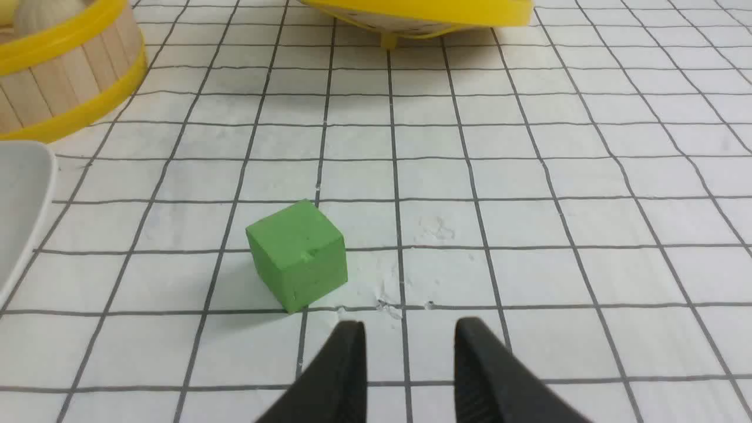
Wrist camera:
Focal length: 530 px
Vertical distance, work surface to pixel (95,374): 0.0cm
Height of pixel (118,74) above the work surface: 1.9cm
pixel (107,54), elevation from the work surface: 3.8cm
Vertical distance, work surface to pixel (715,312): 0.0cm
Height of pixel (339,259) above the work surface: 2.2cm
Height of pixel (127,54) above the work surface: 2.6cm
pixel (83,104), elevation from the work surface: 1.5cm
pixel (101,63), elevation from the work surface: 3.5cm
